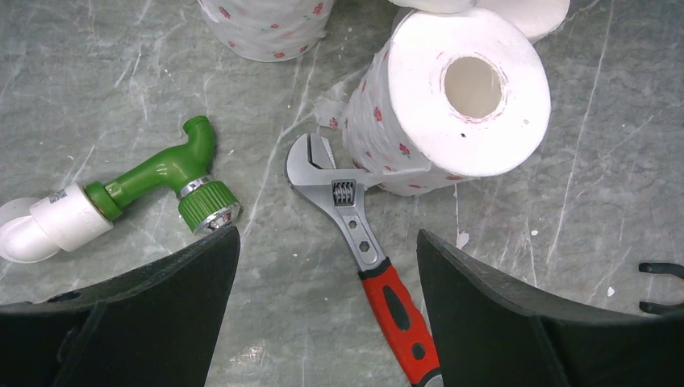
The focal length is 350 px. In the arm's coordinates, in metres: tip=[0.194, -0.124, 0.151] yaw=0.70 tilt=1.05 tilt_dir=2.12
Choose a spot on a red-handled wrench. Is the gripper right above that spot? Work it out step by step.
Red-handled wrench: at (333, 187)
Spot straight below the gripper: (288, 240)
Gap right in the image ≈ 0.033 m
Gap up in the image ≈ 0.044 m
Image right, in the arm's axes = (cos(yaw), sin(yaw)) = (cos(0.70), sin(0.70)) = (0.765, 0.644)
Image up, in the arm's axes = (-sin(yaw), cos(yaw)) = (-0.644, 0.765)
Move = gap right × image right + gap up × image up = 0.033 × (0.765, 0.644) + 0.044 × (-0.644, 0.765) = (-0.003, 0.055) m
Target = tip + move = (0.194, -0.124) + (-0.003, 0.055) = (0.191, -0.069) m
Length of the move = √((-0.003)² + 0.055²) = 0.055 m
Lined up (within 0.02 m)? 0.055 ≥ 0.02, so no
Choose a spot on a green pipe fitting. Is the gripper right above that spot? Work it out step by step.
Green pipe fitting: at (174, 169)
Spot straight below the gripper: (288, 240)
Gap right in the image ≈ -0.087 m
Gap up in the image ≈ 0.049 m
Image right, in the arm's axes = (cos(yaw), sin(yaw)) = (cos(0.70), sin(0.70)) = (0.765, 0.644)
Image up, in the arm's axes = (-sin(yaw), cos(yaw)) = (-0.644, 0.765)
Move = gap right × image right + gap up × image up = -0.087 × (0.765, 0.644) + 0.049 × (-0.644, 0.765) = (-0.098, -0.019) m
Target = tip + move = (0.194, -0.124) + (-0.098, -0.019) = (0.096, -0.143) m
Length of the move = √((-0.098)² + (-0.019)²) = 0.100 m
Lined up (within 0.02 m)? 0.100 ≥ 0.02, so no
